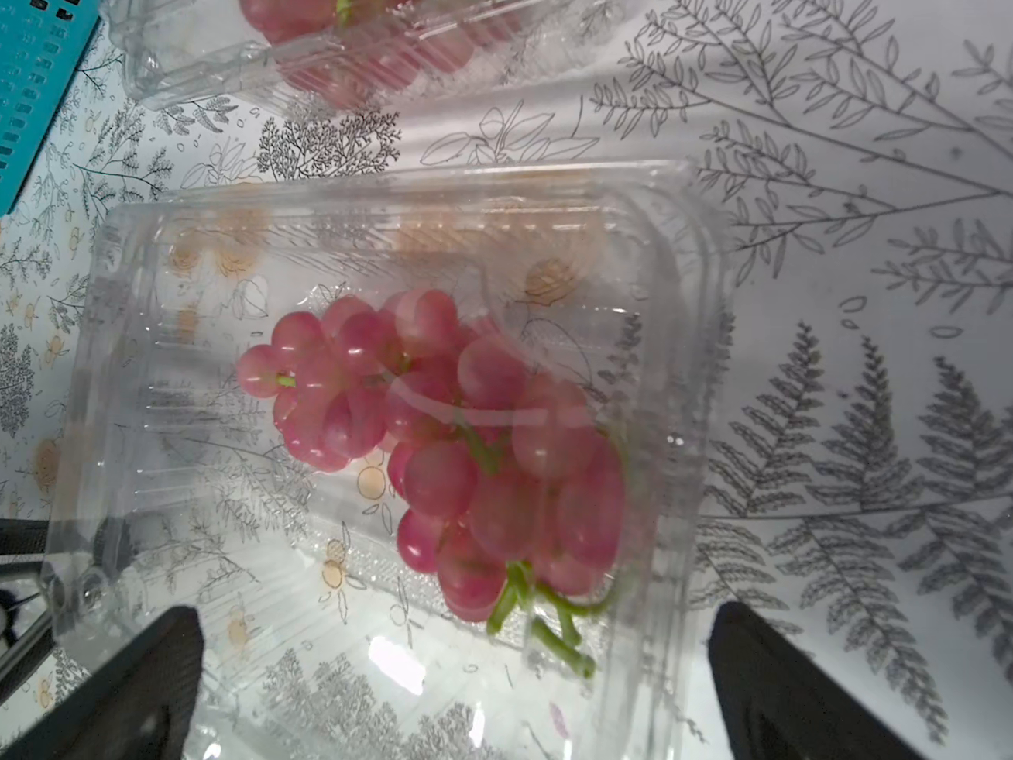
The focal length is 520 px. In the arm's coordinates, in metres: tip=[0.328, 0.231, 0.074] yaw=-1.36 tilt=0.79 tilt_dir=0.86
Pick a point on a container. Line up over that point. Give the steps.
Container: at (367, 696)
Spot straight below the gripper: (569, 555)
Gap right in the image ≈ -0.074 m
Gap up in the image ≈ -0.054 m
Image right, in the arm's axes = (cos(yaw), sin(yaw)) = (cos(-1.36), sin(-1.36)) = (0.209, -0.978)
Image up, in the arm's axes = (-sin(yaw), cos(yaw)) = (0.978, 0.209)
Move = gap right · image right + gap up · image up = -0.074 · (0.209, -0.978) + (-0.054) · (0.978, 0.209) = (-0.068, 0.061) m
Goal = tip + move = (0.328, 0.231) + (-0.068, 0.061) = (0.260, 0.292) m
Length of the move = √((-0.068)² + 0.061²) = 0.091 m
Already lined up (within 0.02 m)? 0.091 ≥ 0.02, so no
